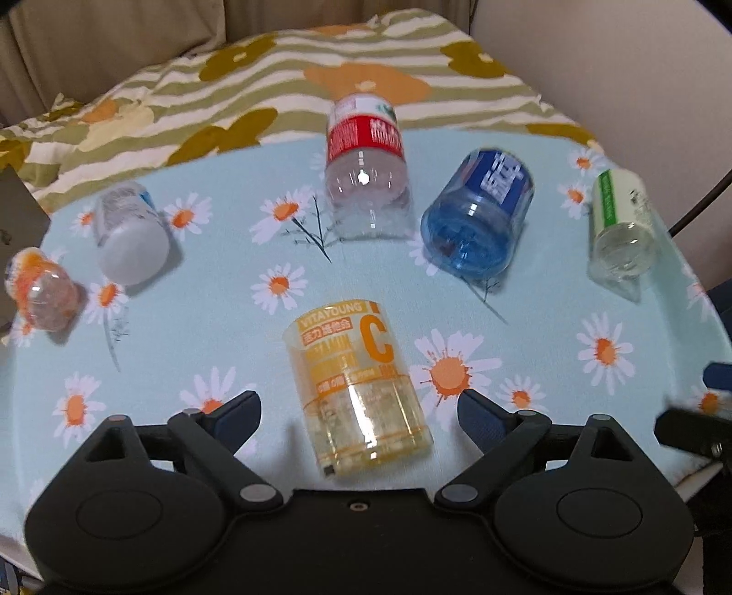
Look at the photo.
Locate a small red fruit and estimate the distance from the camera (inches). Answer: I'd need a view that shows the small red fruit, and this one doesn't.
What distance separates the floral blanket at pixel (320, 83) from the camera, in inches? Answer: It's 25.2in away.
